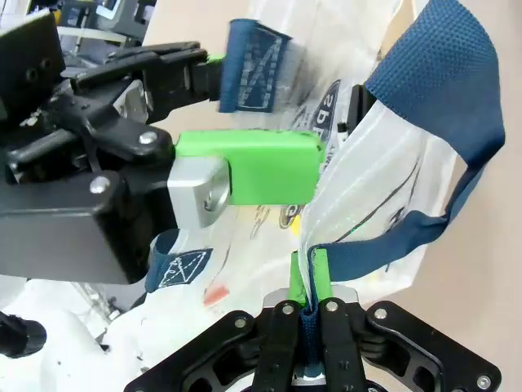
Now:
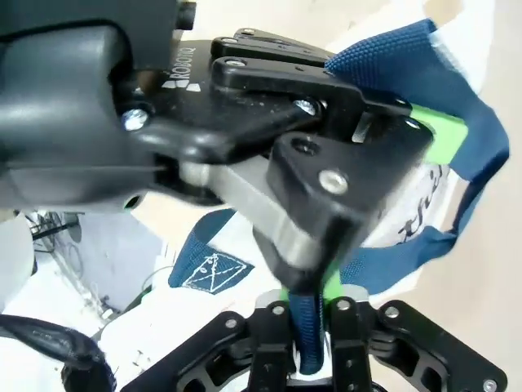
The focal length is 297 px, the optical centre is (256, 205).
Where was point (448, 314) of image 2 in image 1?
[443, 313]
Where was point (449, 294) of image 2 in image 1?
[444, 294]
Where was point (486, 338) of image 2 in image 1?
[482, 338]
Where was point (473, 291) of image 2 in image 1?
[468, 290]
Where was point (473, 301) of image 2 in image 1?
[468, 301]
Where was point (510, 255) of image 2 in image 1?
[505, 255]
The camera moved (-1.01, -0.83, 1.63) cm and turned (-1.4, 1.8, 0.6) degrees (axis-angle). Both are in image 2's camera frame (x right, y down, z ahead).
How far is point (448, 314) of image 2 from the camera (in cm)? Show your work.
Match in image 1: (443, 313)
Lens distortion: too large to triangulate
Depth: about 28.2 cm
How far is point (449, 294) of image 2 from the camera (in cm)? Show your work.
Match in image 1: (444, 294)
Lens distortion: too large to triangulate
Depth: about 28.0 cm
